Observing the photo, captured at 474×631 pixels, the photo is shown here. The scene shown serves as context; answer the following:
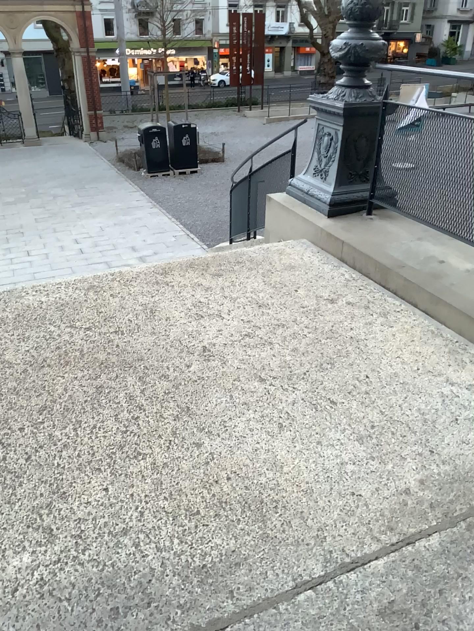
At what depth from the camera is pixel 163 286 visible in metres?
3.24

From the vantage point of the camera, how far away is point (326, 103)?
3812 mm

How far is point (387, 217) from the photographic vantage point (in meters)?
3.84

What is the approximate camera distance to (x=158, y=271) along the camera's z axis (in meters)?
3.44

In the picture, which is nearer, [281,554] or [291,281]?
[281,554]

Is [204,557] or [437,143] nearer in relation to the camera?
[204,557]

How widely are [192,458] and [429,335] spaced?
1431 millimetres

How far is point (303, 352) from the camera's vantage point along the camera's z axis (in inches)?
101

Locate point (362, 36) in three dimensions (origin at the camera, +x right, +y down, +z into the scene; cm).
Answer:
(87, -186, 358)

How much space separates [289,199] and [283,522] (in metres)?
2.97

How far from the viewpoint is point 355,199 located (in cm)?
395

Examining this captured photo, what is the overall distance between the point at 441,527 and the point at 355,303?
155 cm

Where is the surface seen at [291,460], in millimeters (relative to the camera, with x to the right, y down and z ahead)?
(203, 560, 1921)

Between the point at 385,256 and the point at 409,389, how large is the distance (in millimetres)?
1168

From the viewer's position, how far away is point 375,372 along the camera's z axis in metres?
2.42

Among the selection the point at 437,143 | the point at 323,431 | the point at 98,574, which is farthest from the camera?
the point at 437,143

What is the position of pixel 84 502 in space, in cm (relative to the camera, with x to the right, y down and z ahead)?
(-51, 65, 175)

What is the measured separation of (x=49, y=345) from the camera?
264cm

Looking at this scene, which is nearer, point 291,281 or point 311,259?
point 291,281

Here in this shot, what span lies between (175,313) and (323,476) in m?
1.38

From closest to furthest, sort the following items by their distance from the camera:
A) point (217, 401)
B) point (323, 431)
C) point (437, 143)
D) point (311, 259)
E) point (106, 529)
point (106, 529)
point (323, 431)
point (217, 401)
point (437, 143)
point (311, 259)

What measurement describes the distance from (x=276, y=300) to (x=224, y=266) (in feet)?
1.91

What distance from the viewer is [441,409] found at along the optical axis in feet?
7.08
